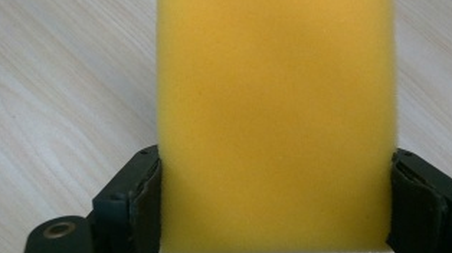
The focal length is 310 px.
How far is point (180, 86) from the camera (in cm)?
8.8
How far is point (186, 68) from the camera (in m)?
0.09
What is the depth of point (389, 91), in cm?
8.9
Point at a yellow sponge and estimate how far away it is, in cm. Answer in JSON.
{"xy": [277, 55], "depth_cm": 8.8}
